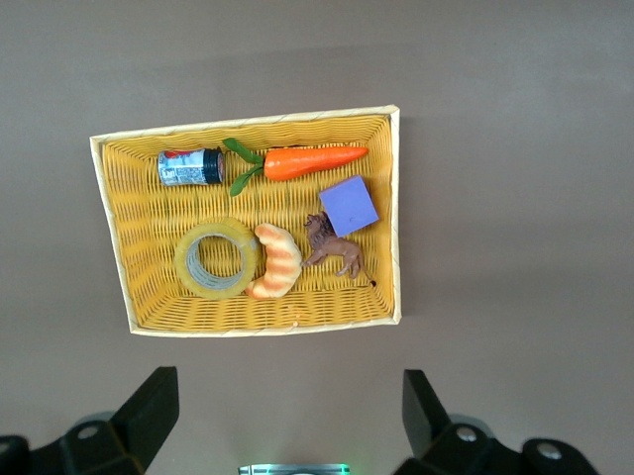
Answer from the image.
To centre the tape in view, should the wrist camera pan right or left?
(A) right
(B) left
(B) left
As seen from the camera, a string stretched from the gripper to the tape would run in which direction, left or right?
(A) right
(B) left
(B) left
